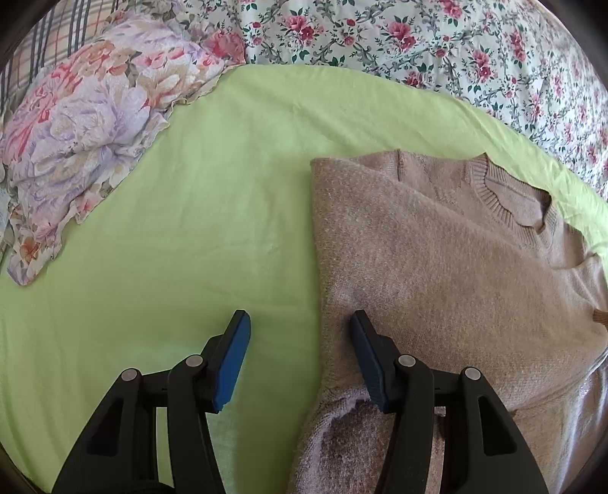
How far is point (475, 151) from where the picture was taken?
0.714ft

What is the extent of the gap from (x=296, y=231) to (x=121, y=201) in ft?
0.580

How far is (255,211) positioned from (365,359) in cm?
12.3

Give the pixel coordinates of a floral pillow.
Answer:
(87, 133)

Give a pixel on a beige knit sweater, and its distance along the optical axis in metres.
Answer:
(437,266), 0.128 metres

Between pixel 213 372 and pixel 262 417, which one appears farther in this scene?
pixel 262 417

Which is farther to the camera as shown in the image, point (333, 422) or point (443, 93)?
point (443, 93)

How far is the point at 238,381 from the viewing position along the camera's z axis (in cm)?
10.9

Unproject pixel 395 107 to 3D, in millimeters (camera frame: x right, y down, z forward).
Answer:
(115, -178, 231)

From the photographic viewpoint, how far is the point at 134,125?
208 mm

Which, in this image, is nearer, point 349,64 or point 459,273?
point 459,273

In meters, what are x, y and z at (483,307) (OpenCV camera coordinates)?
(0.117, 0.035, 0.114)

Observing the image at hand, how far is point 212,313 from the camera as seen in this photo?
0.129 metres

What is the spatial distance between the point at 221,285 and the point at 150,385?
0.082 m

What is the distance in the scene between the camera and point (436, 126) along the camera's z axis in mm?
223

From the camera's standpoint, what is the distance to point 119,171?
19.4cm

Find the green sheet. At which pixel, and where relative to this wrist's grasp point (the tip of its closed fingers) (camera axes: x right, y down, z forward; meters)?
[190,228], offset (-0.082, -0.053, 0.028)

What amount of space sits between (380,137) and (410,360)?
8.35 inches

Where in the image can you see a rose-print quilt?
[418,38]

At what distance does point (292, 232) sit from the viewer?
15.7 centimetres

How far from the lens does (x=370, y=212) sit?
142 mm
